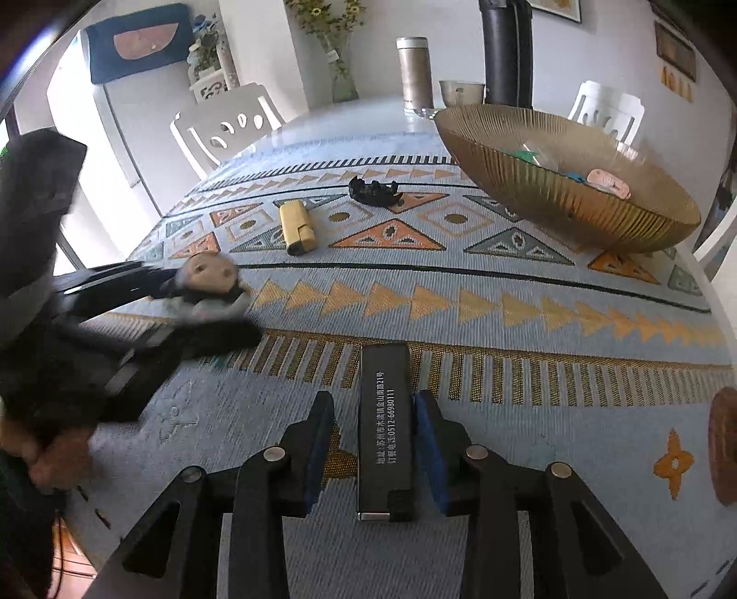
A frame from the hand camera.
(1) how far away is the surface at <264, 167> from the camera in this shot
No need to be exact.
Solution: 37 cm
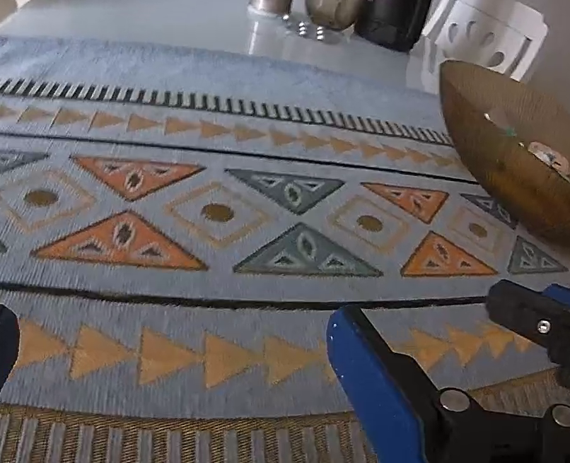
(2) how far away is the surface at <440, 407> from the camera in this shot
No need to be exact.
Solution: 8 cm
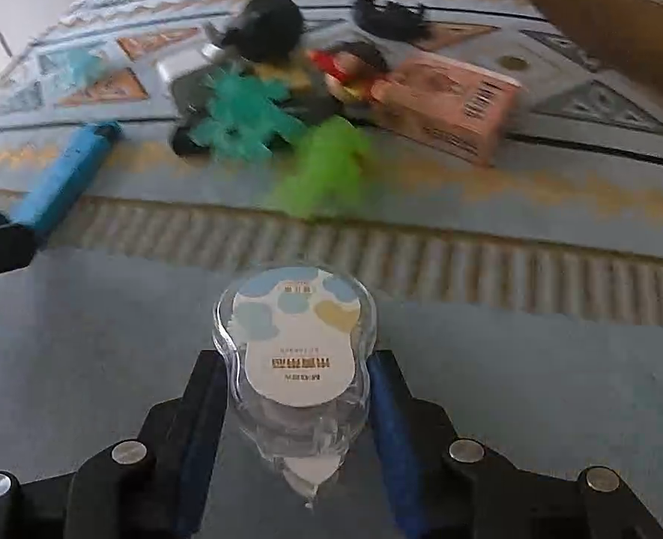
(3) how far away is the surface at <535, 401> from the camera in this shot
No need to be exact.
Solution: 13 cm
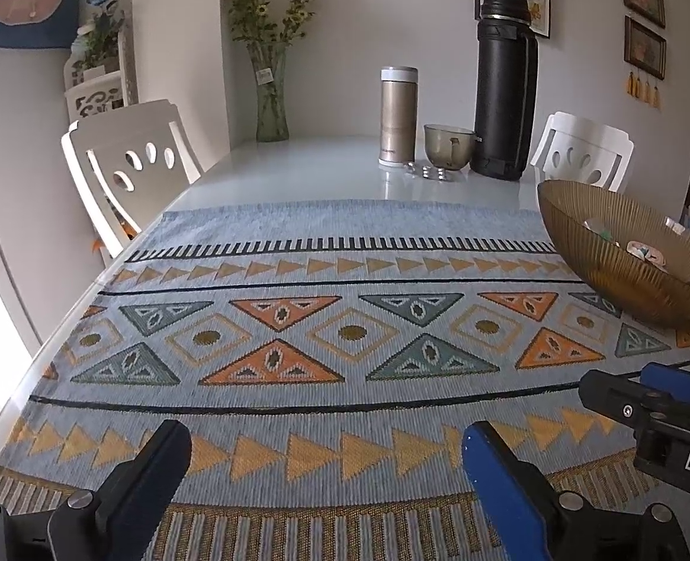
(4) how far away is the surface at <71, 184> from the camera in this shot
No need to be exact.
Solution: 85 cm
